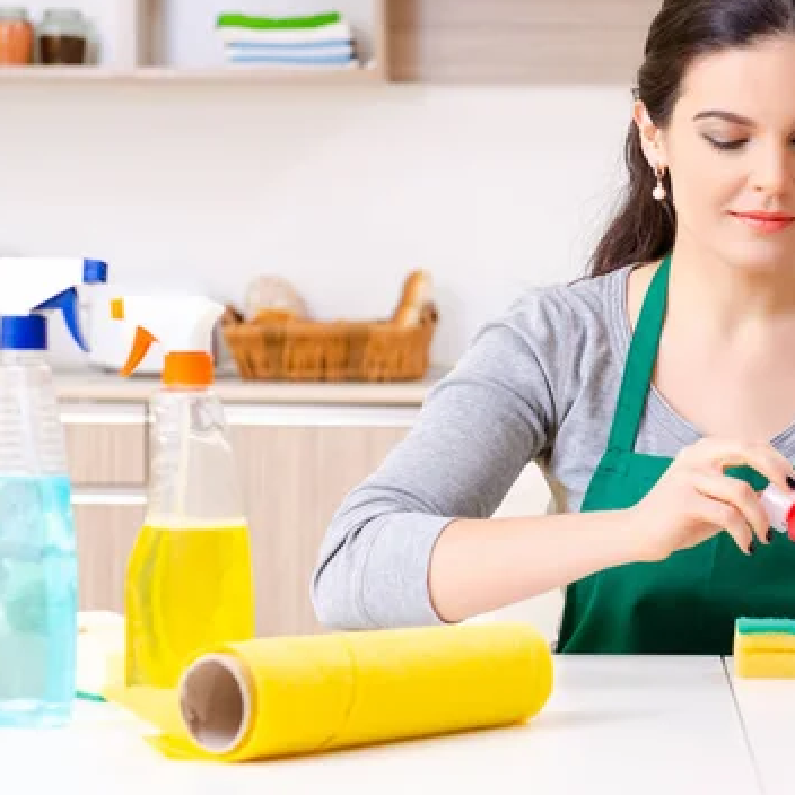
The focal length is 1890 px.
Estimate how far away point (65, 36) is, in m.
4.117
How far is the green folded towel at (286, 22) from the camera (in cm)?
407.4
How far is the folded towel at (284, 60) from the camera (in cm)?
406.4
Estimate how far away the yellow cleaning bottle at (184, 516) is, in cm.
125.4
